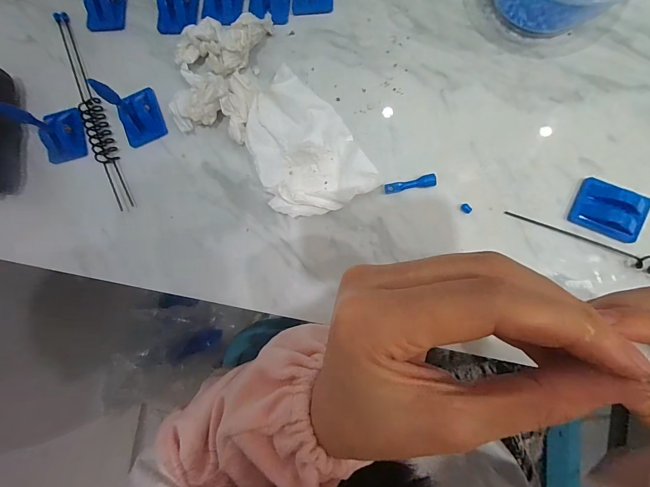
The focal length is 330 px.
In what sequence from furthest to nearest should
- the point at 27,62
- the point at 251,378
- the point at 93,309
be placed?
the point at 93,309, the point at 27,62, the point at 251,378

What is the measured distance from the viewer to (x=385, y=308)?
0.106 meters

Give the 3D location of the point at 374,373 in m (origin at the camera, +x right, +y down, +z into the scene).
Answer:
(0.016, 0.043, 0.111)

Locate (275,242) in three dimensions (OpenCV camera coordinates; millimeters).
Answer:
(-40, -1, 259)

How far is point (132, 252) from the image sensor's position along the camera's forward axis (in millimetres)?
266

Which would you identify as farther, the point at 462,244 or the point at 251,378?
the point at 462,244

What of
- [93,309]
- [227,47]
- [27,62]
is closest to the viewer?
[227,47]

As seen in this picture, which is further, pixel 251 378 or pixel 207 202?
pixel 207 202

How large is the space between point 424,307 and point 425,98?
8.21 inches

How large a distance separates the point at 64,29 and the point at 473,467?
0.531 metres

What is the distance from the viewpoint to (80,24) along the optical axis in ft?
0.904

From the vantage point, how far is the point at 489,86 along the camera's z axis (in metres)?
0.251

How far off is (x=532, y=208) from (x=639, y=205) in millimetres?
64

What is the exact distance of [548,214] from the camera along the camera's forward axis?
0.245 metres

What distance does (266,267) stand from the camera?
0.260 metres

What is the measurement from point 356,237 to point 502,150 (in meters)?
0.128

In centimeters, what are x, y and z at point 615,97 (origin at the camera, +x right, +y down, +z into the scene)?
(21.3, -10.7, 24.3)

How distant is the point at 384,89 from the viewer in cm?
25.8

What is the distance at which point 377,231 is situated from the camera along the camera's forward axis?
0.833 feet

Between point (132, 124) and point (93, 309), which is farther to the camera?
point (93, 309)

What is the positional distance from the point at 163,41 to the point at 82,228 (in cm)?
17.7

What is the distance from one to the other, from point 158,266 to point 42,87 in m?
0.190

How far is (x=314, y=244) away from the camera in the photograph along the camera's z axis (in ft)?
0.844
